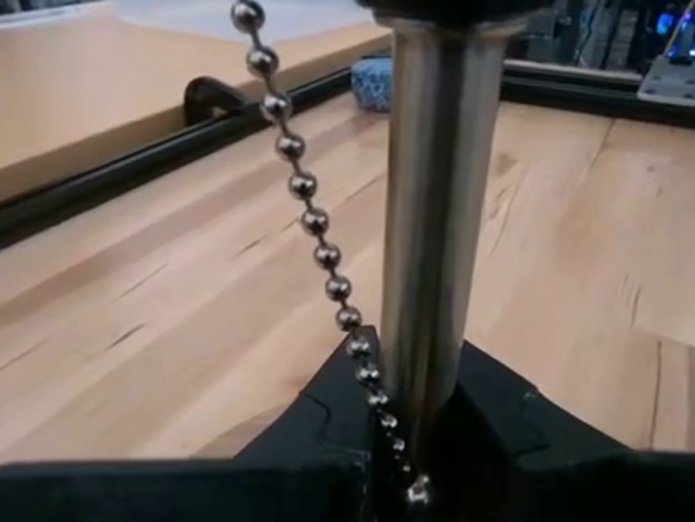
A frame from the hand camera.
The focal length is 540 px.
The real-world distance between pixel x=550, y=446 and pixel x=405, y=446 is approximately 2.2 cm.
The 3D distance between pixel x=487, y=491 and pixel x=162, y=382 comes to 17.6 cm.
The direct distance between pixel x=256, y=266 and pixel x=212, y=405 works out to 9.4 cm.
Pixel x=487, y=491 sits 6.5 cm from the camera.
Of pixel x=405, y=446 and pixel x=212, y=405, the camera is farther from pixel x=212, y=405.
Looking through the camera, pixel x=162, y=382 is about 21.4 cm away.
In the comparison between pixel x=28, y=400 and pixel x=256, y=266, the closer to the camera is pixel x=28, y=400.
